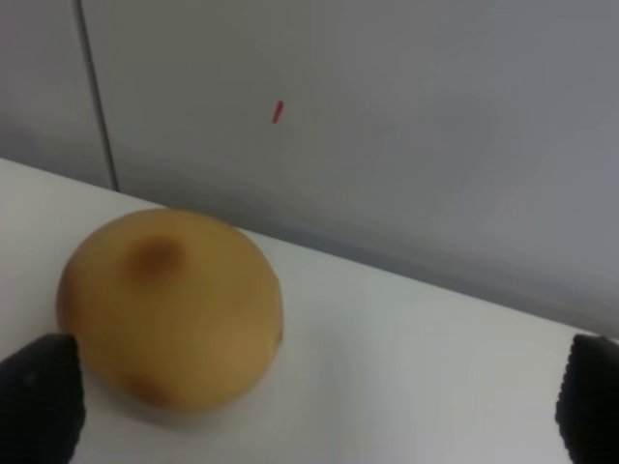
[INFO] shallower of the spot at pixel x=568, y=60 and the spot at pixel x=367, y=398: spot at pixel x=568, y=60
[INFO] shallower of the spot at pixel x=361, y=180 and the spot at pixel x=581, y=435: spot at pixel x=581, y=435
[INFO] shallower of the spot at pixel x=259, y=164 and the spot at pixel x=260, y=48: spot at pixel x=260, y=48
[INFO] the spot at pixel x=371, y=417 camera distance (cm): 21.9
